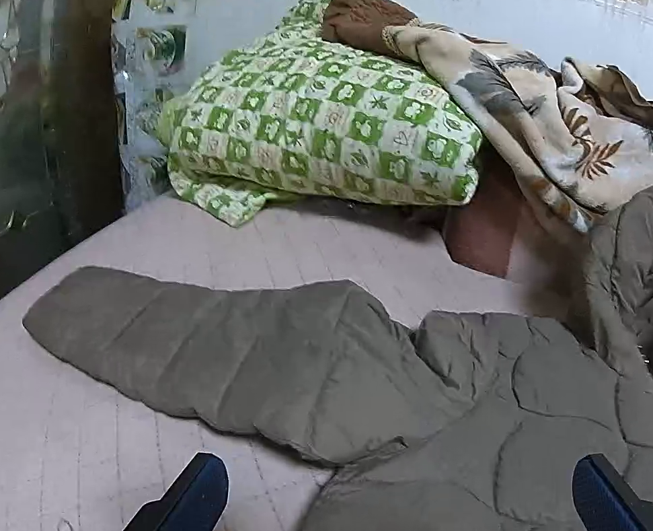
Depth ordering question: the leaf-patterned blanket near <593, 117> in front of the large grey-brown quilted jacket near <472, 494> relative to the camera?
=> No.
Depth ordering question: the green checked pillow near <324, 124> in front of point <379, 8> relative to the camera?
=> Yes.
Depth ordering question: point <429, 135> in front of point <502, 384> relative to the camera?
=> No.
